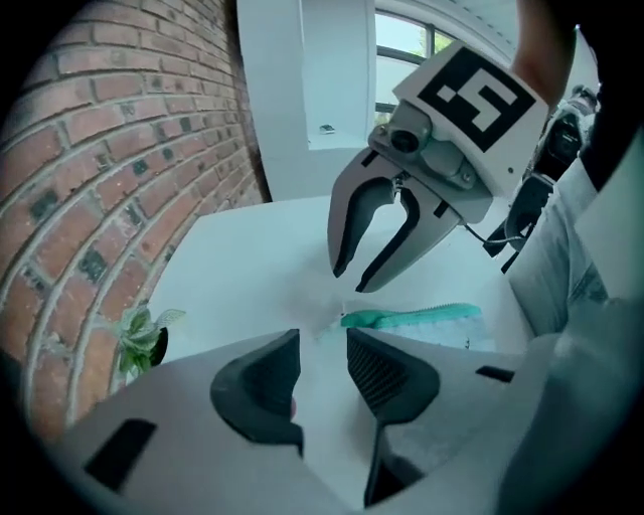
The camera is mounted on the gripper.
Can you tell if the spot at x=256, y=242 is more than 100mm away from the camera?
yes
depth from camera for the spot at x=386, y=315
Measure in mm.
138mm
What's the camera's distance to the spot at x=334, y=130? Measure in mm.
1236mm
